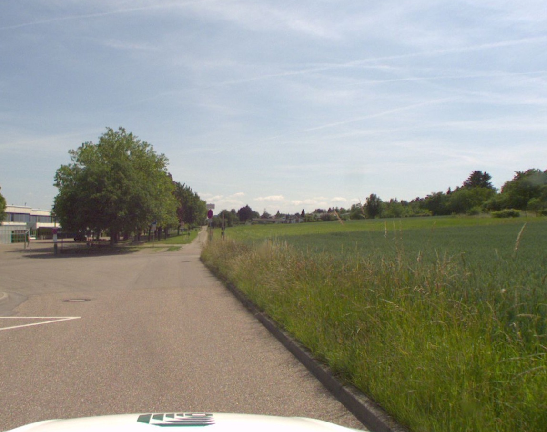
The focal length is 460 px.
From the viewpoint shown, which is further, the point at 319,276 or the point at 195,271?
the point at 195,271

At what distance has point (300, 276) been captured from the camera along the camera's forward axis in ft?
25.9

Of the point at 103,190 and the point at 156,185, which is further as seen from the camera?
the point at 156,185

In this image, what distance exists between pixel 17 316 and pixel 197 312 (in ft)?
12.2

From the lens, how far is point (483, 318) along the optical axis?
13.2 feet

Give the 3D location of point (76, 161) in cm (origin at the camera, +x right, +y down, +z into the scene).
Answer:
(-2697, -744, 5919)

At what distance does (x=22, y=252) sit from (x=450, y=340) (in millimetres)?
61003

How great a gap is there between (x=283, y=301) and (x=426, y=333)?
12.9 feet

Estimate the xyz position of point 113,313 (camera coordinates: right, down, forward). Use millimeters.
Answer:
(-3426, 2035, 9249)

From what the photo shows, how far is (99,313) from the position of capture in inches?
363

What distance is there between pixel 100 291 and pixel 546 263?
37.2 feet

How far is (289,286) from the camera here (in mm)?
7533

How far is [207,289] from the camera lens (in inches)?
540

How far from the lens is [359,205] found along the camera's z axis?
5352 millimetres

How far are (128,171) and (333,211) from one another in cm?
4949

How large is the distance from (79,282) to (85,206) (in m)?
32.9

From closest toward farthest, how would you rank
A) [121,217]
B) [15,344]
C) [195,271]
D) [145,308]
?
[15,344], [145,308], [195,271], [121,217]

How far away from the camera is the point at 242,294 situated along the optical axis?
37.5 ft

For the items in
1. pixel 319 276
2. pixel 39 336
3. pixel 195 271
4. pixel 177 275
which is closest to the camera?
pixel 39 336

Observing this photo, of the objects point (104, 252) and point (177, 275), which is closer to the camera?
point (177, 275)

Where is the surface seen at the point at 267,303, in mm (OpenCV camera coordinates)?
(-197, 1659, 8972)

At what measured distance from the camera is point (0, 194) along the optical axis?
4312 centimetres

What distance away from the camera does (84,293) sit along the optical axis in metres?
13.3
